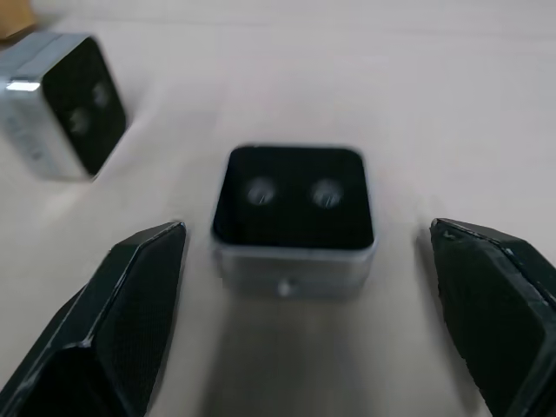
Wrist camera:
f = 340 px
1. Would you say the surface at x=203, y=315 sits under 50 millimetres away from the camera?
nope
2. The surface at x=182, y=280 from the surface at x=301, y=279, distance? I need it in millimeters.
approximately 35 millimetres
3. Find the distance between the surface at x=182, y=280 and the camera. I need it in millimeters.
approximately 100 millimetres
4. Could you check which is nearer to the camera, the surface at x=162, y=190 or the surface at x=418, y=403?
the surface at x=418, y=403
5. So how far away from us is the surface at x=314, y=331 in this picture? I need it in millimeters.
approximately 90 millimetres
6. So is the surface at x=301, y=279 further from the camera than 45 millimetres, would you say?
yep
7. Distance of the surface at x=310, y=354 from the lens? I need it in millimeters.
approximately 87 millimetres
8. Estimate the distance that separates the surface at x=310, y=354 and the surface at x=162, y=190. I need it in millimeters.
approximately 75 millimetres
